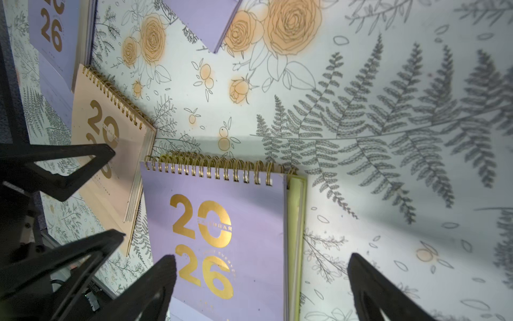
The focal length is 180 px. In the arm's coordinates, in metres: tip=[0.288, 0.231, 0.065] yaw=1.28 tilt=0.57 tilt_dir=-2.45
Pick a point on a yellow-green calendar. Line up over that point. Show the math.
Yellow-green calendar: pixel (296, 222)
Going straight down, the gripper lands at: (277, 240)
Error right in the image ~ 0.008 m
Error up in the image ~ 0.008 m
Image right, in the arm's axes = (cos(yaw), sin(yaw)) = (cos(1.28), sin(1.28)) = (0.287, 0.958)
Image up, in the arm's axes = (-sin(yaw), cos(yaw)) = (-0.958, 0.287)
Move = error right * image right + error up * image up = 0.008 * (0.287, 0.958) + 0.008 * (-0.958, 0.287) = (-0.005, 0.010) m
Target = tip + move = (0.288, 0.231) + (-0.005, 0.010) = (0.283, 0.241) m
Distance to move = sqrt((-0.005)**2 + 0.010**2) = 0.011 m
Lined up before the move (within 0.02 m)? 0.011 < 0.02, so yes
